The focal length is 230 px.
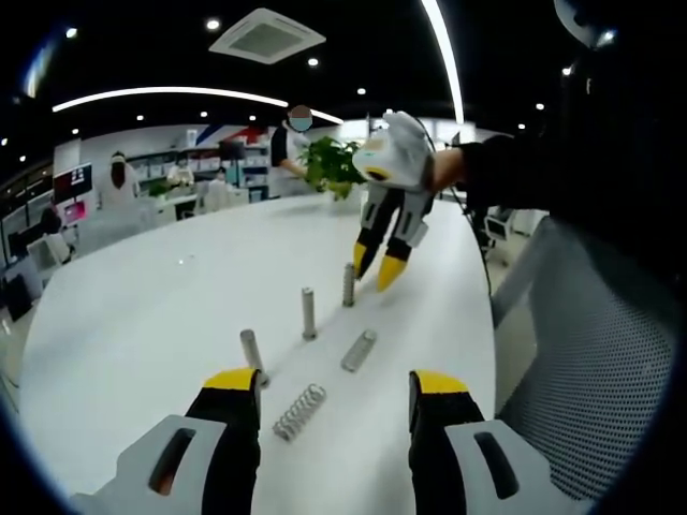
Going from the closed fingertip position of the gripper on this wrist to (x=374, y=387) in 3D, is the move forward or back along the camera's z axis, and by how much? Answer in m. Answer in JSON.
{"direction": "forward", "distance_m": 0.060}

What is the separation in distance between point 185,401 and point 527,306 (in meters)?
0.40

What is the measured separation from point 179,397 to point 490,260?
3.30m

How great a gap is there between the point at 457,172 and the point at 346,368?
268 mm

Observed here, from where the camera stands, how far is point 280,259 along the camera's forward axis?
451 mm

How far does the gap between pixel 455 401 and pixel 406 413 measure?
0.10 meters

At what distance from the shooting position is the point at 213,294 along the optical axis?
12.17 inches

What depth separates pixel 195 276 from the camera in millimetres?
364

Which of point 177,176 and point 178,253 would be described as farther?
point 177,176

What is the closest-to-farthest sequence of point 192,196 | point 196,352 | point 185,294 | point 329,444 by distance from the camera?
point 329,444, point 196,352, point 185,294, point 192,196

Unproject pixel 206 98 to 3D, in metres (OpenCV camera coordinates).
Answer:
(-2.736, -3.410, 3.076)

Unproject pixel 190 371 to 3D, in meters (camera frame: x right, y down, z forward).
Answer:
(-0.148, 0.105, 0.170)

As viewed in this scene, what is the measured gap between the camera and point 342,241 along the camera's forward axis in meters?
0.57

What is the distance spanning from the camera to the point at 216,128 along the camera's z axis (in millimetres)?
3914

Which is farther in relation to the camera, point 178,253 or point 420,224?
point 178,253

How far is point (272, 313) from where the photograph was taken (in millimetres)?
276

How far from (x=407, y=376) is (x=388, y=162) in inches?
8.04

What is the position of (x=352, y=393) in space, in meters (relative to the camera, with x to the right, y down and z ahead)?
(0.010, 0.108, 0.171)

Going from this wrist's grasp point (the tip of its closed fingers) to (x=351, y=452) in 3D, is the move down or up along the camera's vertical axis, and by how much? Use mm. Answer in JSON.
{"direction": "down", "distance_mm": 71}

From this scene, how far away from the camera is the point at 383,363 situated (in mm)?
203

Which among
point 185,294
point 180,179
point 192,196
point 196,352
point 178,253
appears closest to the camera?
point 196,352

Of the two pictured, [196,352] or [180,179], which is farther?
[180,179]

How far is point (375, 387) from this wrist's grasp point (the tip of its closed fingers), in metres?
0.08

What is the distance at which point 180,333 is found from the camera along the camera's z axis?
0.22 metres

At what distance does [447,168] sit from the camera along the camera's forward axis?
0.24m

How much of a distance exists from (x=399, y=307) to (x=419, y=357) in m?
0.10

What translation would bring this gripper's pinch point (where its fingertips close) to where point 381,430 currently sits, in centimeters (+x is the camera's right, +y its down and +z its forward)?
(2.7, 6.5, 2.0)
